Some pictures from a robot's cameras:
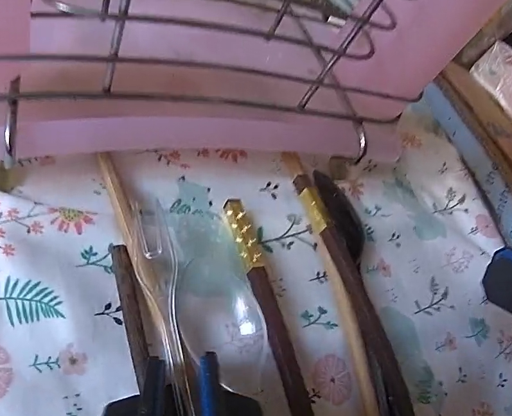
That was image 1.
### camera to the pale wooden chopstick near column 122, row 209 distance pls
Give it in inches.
~6.0 inches

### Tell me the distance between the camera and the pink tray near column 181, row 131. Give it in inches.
~6.5 inches

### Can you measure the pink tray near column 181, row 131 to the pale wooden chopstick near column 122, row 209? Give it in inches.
~1.6 inches

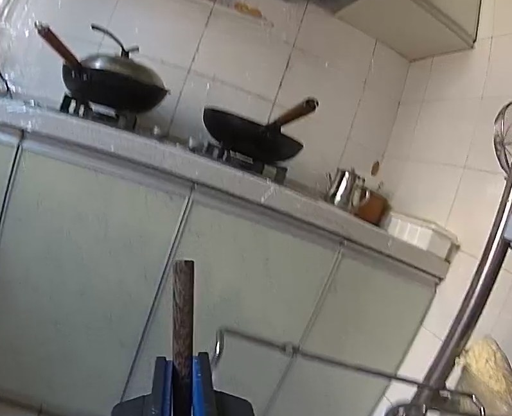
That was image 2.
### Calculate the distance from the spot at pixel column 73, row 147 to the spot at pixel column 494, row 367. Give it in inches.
~34.1 inches

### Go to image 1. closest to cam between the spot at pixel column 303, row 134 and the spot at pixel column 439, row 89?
The spot at pixel column 303, row 134

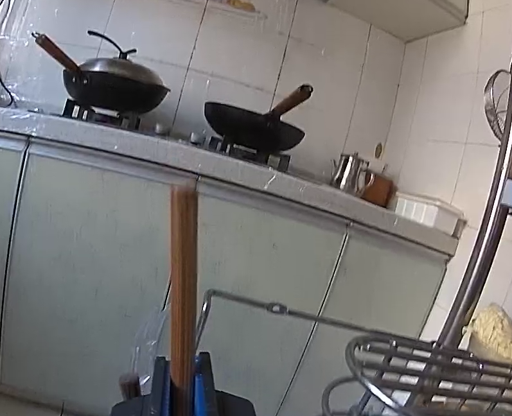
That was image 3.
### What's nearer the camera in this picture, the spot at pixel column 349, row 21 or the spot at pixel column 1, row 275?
The spot at pixel column 1, row 275

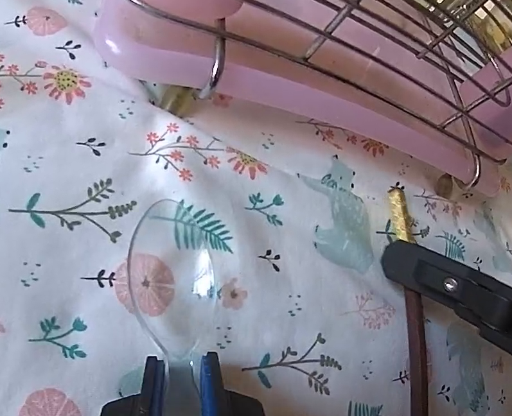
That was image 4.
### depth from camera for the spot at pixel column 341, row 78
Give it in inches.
~6.8 inches

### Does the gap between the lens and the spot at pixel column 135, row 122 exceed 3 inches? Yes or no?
Yes

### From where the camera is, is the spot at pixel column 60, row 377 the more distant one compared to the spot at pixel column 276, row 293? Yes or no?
No

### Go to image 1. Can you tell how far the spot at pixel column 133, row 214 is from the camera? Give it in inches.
~6.1 inches

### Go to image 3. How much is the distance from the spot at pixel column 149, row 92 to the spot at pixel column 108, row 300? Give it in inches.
~23.1 inches

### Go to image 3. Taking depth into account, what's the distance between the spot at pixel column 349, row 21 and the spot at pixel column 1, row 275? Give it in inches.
~60.3 inches

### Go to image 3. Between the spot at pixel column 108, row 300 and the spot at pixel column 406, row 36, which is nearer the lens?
The spot at pixel column 108, row 300

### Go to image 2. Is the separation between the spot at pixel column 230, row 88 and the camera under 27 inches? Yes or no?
No

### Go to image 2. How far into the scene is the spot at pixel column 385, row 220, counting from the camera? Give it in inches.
~51.5 inches

